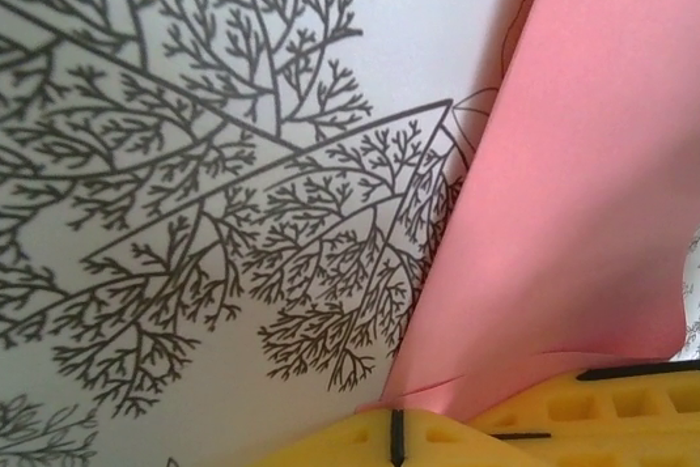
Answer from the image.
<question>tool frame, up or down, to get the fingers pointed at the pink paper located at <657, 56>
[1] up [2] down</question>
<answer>[1] up</answer>
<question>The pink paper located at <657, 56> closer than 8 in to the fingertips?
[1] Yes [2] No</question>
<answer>[1] Yes</answer>
